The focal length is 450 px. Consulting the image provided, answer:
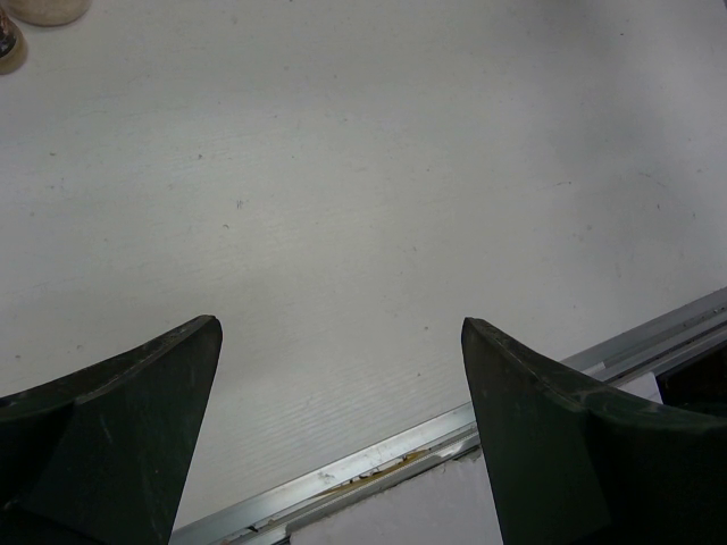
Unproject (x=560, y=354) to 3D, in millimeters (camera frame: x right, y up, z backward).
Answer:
(185, -70, -399)

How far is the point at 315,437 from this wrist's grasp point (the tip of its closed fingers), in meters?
0.202

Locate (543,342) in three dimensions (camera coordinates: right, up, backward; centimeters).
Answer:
(16.8, -5.8, -39.5)

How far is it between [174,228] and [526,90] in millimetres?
350

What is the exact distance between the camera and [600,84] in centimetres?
46.3

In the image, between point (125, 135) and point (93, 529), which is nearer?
point (93, 529)

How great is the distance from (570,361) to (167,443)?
38.0 centimetres

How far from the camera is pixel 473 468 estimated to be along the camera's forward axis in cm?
35.4

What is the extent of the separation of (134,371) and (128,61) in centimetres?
31.1

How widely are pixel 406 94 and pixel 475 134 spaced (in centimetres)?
7.3

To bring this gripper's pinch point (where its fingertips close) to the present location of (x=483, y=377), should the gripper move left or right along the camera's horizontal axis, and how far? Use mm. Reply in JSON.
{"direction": "right", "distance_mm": 42}

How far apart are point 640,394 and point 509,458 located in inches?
15.55

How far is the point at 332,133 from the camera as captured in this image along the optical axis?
1.189 feet

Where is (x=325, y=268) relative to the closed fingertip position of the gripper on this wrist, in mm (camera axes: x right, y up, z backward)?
(-17, 23, -195)

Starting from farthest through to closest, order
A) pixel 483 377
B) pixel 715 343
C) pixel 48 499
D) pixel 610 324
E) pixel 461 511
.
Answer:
pixel 715 343, pixel 610 324, pixel 461 511, pixel 483 377, pixel 48 499

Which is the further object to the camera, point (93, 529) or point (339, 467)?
point (339, 467)

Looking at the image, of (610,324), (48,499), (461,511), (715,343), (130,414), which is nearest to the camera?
(48,499)

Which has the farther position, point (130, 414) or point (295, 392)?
point (295, 392)

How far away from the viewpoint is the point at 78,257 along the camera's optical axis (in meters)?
0.294

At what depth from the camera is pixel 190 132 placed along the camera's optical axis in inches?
12.91

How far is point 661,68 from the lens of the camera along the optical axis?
1.627 ft

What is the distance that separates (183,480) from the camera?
122 millimetres

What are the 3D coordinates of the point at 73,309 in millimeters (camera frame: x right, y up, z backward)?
(-184, -21, -289)

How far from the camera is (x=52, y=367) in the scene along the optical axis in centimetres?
28.1

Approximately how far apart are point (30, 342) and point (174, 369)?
23.0 cm

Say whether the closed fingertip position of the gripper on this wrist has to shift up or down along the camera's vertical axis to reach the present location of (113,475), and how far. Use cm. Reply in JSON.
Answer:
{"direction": "down", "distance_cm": 2.2}

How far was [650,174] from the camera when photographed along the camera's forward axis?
18.35 inches
